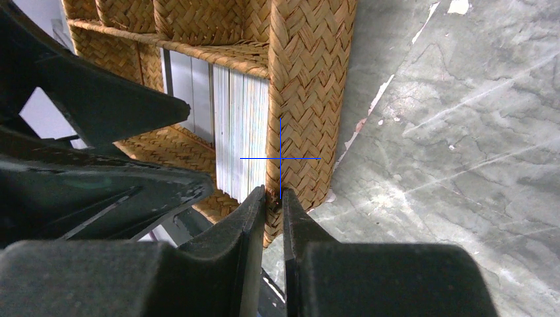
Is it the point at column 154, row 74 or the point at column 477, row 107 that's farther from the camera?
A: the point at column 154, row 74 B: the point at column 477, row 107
A
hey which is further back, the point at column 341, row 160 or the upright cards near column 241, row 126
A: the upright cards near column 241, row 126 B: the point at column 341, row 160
B
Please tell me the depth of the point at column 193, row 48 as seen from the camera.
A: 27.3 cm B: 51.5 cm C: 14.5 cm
C
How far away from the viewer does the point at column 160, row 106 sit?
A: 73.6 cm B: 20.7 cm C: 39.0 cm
B
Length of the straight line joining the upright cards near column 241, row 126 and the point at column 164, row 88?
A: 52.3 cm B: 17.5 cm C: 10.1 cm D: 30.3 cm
B
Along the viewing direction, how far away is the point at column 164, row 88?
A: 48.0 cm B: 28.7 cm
B
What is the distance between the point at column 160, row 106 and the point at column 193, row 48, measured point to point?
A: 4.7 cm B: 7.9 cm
B
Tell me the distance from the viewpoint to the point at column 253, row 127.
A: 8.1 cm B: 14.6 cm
B
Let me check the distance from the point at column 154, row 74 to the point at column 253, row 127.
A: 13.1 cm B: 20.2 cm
B
